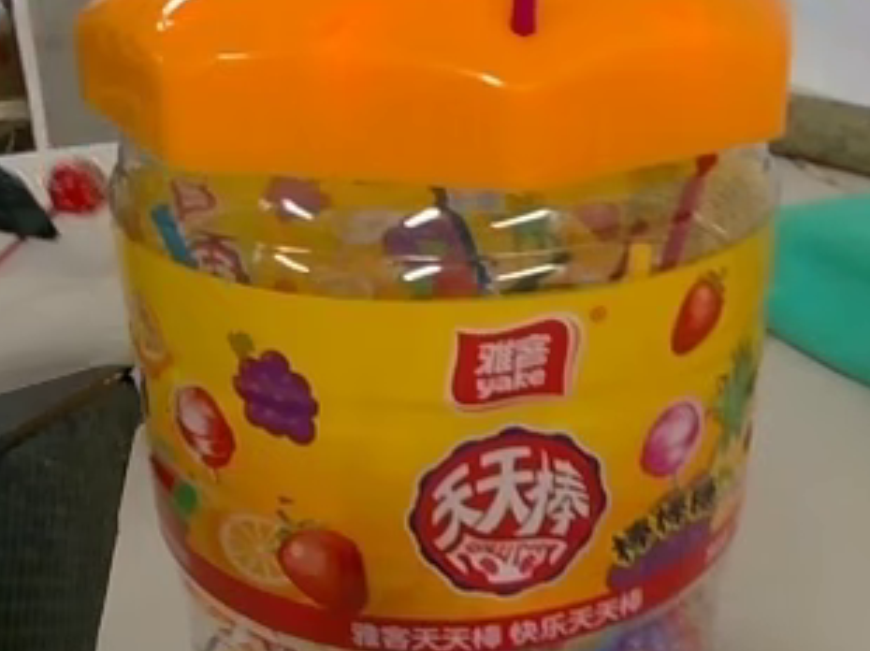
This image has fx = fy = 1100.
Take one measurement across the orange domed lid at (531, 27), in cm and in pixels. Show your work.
Physical span ≈ 12.2 cm
Endpoints: (95, 2), (789, 43)
Span in the image = sqrt((789 - 95)^2 + (43 - 2)^2) = 695 px
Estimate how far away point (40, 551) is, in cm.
7.8
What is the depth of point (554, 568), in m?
0.201
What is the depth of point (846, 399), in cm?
46.7
